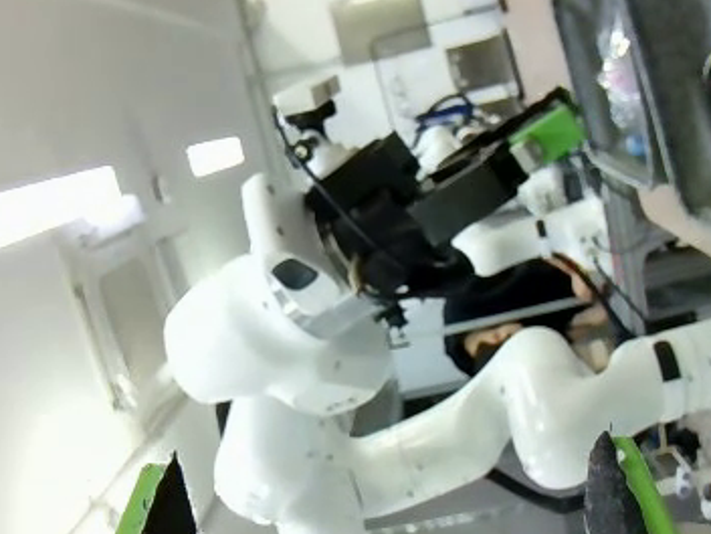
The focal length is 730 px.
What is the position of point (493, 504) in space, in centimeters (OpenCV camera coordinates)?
(90.0, 153.8, 456.8)

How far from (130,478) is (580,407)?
2.507m

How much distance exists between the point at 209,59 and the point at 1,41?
9.031 ft

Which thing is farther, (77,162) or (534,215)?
(77,162)

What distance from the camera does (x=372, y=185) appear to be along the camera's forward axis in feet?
1.519

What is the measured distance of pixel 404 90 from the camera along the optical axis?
21.100 feet

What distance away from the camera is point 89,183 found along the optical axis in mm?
3213

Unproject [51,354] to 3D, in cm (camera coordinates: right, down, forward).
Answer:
(-114.7, 33.2, 261.5)

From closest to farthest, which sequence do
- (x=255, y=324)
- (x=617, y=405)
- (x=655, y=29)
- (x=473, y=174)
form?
1. (x=473, y=174)
2. (x=255, y=324)
3. (x=655, y=29)
4. (x=617, y=405)

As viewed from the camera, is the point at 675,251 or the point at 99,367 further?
the point at 99,367

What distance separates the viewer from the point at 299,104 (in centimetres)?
46.8

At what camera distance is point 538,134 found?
0.424 metres

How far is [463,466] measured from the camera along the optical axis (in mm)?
855

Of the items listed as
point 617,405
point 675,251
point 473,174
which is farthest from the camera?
point 675,251

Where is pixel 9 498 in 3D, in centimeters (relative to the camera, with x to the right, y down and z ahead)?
(-113.0, 75.6, 214.8)

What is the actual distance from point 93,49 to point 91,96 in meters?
0.288

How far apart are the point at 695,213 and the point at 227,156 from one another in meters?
4.904

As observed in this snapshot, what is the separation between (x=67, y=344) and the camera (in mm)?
2740

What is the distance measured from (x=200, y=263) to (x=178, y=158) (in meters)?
0.656

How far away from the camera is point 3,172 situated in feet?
8.380

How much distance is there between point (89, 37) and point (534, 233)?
258.5cm

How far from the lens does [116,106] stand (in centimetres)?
362.2

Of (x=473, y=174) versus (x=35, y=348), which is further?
(x=35, y=348)
